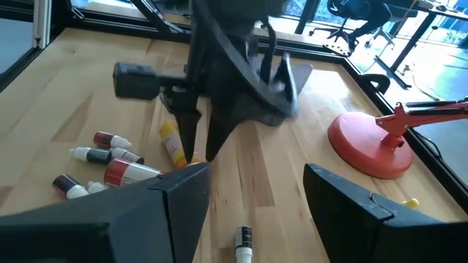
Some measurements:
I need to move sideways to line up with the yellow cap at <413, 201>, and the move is 0.150 metres right.
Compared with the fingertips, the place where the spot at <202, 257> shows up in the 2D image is lower.
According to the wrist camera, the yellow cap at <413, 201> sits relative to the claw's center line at 0.081 metres down.
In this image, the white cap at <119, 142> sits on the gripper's left.
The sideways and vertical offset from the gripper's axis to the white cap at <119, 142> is 0.171 metres left and 0.070 metres down.
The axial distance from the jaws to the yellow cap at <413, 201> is 0.085 metres.
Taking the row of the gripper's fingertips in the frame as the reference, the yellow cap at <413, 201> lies below it.
